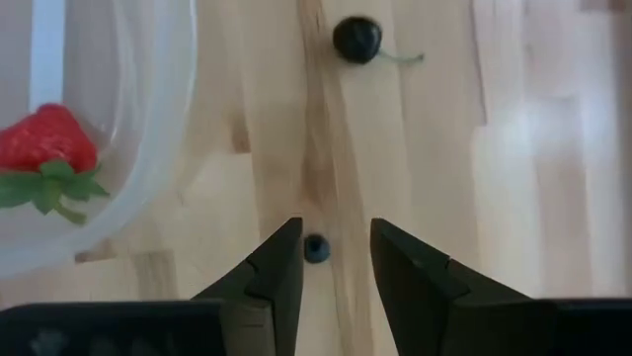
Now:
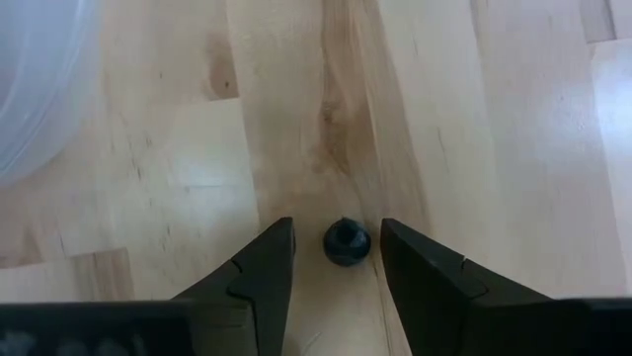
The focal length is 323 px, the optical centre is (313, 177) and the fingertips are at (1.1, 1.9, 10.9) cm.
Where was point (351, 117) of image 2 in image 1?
[322, 168]
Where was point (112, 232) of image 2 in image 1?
[162, 238]
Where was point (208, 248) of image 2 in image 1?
[226, 251]
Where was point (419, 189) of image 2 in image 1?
[361, 216]
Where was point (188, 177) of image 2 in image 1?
[214, 204]
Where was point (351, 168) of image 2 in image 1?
[320, 201]
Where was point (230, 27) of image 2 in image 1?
[246, 107]
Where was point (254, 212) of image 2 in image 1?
[256, 226]
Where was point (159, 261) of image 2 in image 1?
[195, 262]
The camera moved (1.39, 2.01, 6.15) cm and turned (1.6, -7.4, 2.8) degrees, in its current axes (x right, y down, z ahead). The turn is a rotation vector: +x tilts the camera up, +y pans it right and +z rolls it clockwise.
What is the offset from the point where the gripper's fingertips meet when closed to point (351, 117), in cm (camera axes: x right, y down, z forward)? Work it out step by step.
Same point in image 1: (322, 168)
Lens distortion: small
Without the rotation = (322, 168) rotated by (-1.6, 7.4, -2.8) degrees = (364, 176)
Disparity in y = 176 - 117 = 59 px
Pixels from centre = 176 - 177 = -1 px
Depth = (focal length * move down - pixels from centre * move ahead) / disparity = (323 * 2.01 - (-1) * 6.15) / 59 = (649.23 - (-6.15)) / 59 = 655.38 / 59 = 11.1 cm
Right of the camera = (x - centre x) * depth / focal length = (351 - 313) * 11.1 / 323 = 1.3 cm
Down from the camera = (y - centre y) * depth / focal length = (117 - 177) * 11.1 / 323 = -2.1 cm
Offset = (right, down, depth) - fingertips = (1.3, -2.1, 11.1) - (1.1, 1.9, 10.9) = (0.2, -4.0, 0.2) cm
Between the fingers? no
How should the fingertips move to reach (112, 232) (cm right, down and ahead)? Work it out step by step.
Same point in image 1: (162, 238)
Lens distortion: small
Without the rotation = (162, 238) rotated by (-1.6, 7.4, -2.8) degrees = (213, 250)
Disparity in x = 213 - 112 = 101 px
Pixels from centre = 213 - 313 = -100 px
Depth = (focal length * move right - pixels from centre * move ahead) / disparity = (323 * 1.39 - (-100) * 6.15) / 101 = (448.97 - (-615)) / 101 = 1063.97 / 101 = 10.5 cm
Right of the camera = (x - centre x) * depth / focal length = (112 - 313) * 10.5 / 323 = -6.5 cm
Down from the camera = (y - centre y) * depth / focal length = (232 - 177) * 10.5 / 323 = 1.8 cm
Offset = (right, down, depth) - fingertips = (-6.5, 1.8, 10.5) - (1.1, 1.9, 10.9) = (-7.6, -0.1, -0.4) cm
Between the fingers? no
